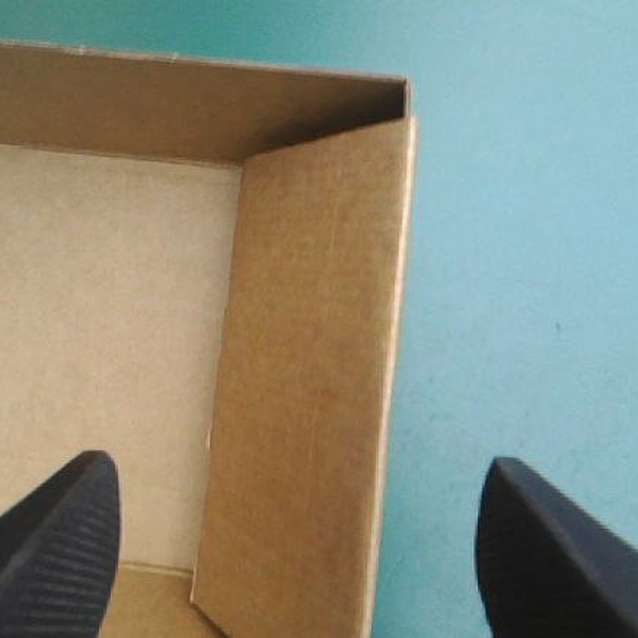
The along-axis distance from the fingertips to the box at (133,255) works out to 23.0 centimetres.
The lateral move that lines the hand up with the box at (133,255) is 7.8 centimetres left.
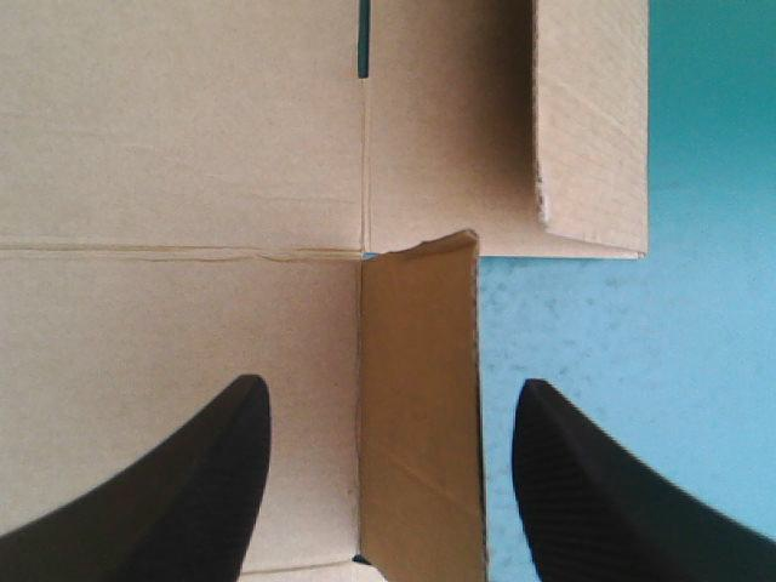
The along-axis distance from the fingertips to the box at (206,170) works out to 8.6 centimetres.
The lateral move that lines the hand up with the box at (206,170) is 5.9 centimetres left.
